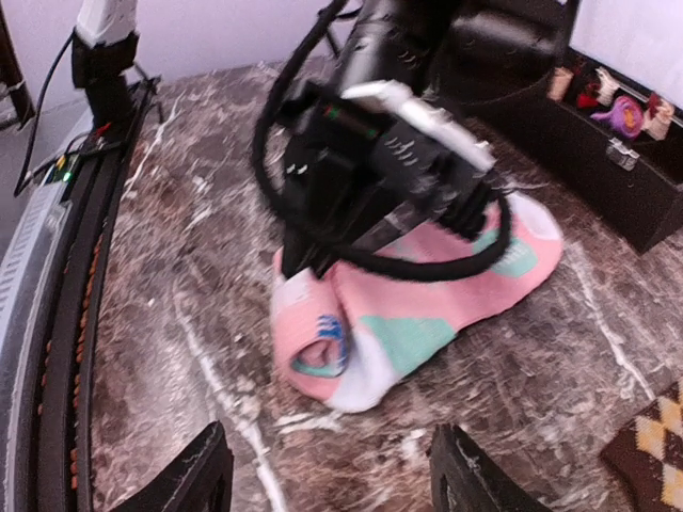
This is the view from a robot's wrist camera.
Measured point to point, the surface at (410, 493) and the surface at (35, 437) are 215 mm apart.
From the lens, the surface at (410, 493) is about 146 mm away.
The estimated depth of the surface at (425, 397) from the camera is 181 mm.
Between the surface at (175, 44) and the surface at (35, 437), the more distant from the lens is the surface at (175, 44).
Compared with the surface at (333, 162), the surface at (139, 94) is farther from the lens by 333 mm.
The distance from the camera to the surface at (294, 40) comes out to 630 mm.
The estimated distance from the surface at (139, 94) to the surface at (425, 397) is 595 mm.
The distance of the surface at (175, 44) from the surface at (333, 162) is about 609 mm.
